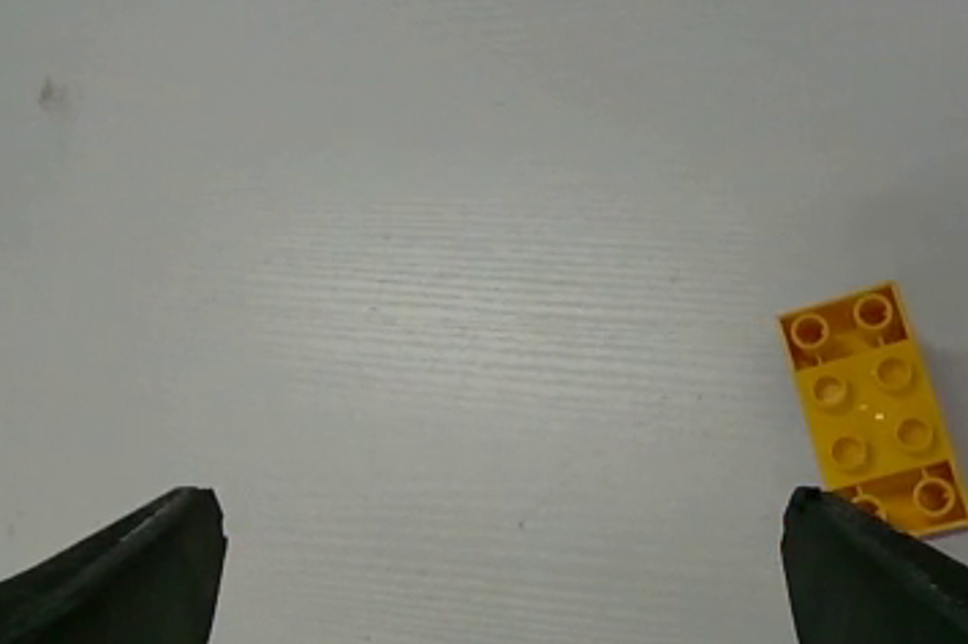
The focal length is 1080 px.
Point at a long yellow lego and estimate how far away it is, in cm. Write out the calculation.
Position in the image: (876, 427)
Edges: (814, 440), (936, 400)
Size in the image = √((936 − 814)² + (440 − 400)²) = 128 px
Physical size ≈ 3.0 cm
Distance = focal length × physical size ÷ size in the image = 1080 × 3.0 ÷ 128 = 25.3 cm
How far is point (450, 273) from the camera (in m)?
0.356
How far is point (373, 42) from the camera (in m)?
0.386
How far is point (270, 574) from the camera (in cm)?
35.8
